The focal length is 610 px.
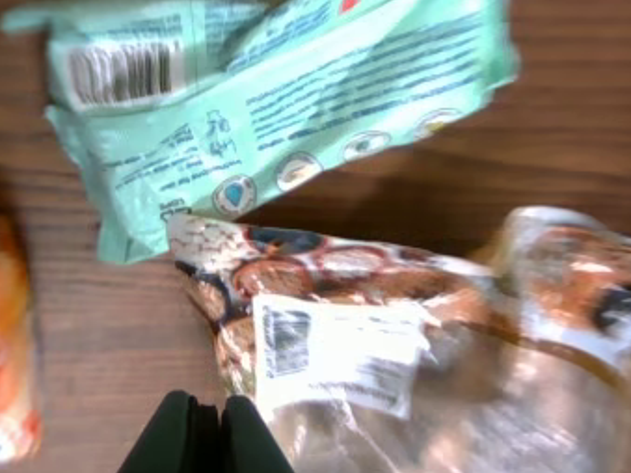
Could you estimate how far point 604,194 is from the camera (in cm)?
25.0

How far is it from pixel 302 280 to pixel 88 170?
0.225 ft

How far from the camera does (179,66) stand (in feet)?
0.453

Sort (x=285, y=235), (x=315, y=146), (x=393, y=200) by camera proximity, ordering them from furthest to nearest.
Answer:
(x=393, y=200), (x=285, y=235), (x=315, y=146)

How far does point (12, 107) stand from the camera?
0.150m

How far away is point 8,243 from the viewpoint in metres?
0.153

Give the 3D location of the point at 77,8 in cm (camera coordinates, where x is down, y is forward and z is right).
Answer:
(-5.3, 13.1, -5.5)

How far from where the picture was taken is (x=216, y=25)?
138 millimetres

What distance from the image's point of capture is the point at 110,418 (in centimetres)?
20.9

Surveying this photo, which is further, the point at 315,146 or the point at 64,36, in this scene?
the point at 315,146

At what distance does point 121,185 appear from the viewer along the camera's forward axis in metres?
0.152

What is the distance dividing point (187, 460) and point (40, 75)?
11.9 centimetres

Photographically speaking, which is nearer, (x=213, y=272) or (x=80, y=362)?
(x=213, y=272)

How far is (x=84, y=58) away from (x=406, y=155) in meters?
0.112

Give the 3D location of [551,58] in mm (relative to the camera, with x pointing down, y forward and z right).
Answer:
(-59, 211, 76)

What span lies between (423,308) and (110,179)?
105 mm

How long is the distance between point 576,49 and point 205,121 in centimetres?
13.6

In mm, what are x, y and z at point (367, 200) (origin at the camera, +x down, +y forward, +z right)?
(-12, 209, 16)

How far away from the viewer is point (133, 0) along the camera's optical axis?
0.135m

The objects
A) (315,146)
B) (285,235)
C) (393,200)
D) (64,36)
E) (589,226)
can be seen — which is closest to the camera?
(64,36)

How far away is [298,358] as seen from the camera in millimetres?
183

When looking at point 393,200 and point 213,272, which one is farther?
point 393,200

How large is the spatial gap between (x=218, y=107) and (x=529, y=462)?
0.164 metres
